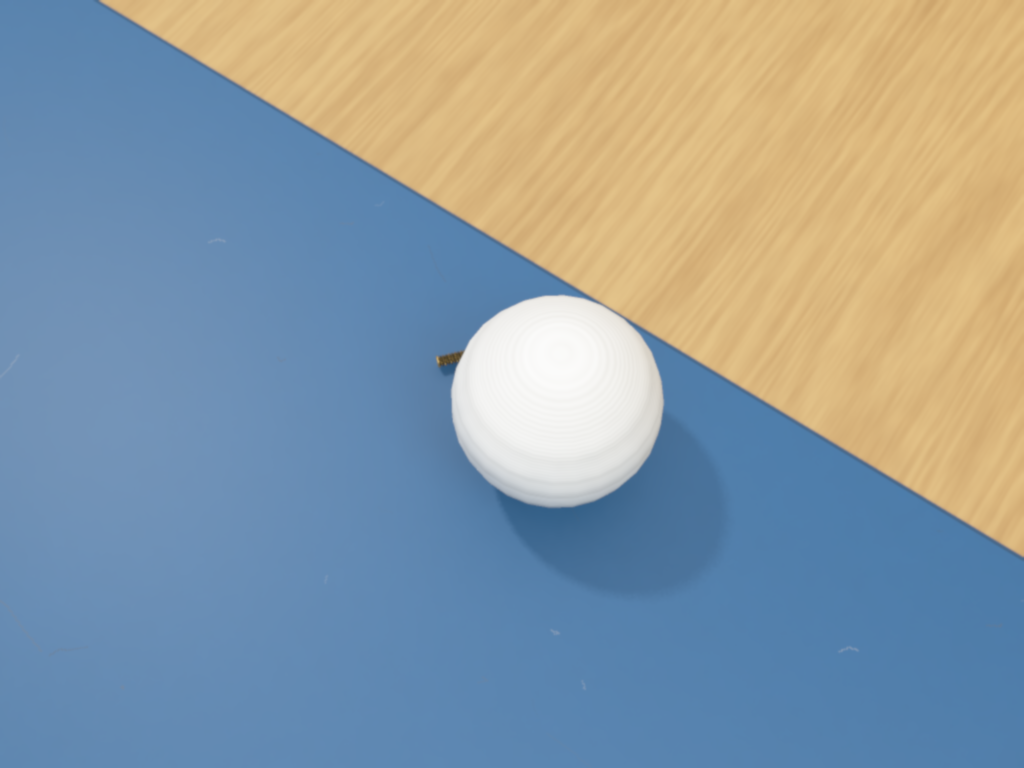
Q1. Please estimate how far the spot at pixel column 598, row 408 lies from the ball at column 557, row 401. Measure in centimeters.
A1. 0.8

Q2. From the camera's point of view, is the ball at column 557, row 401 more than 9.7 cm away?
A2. Yes

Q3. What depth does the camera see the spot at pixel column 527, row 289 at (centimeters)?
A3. 29.0

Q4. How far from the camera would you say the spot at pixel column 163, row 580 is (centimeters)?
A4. 25.9

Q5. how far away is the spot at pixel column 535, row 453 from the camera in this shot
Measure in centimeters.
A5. 23.4

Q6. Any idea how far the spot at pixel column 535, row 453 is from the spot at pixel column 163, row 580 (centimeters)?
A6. 8.7

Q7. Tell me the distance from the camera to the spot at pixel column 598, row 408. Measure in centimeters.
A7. 23.3

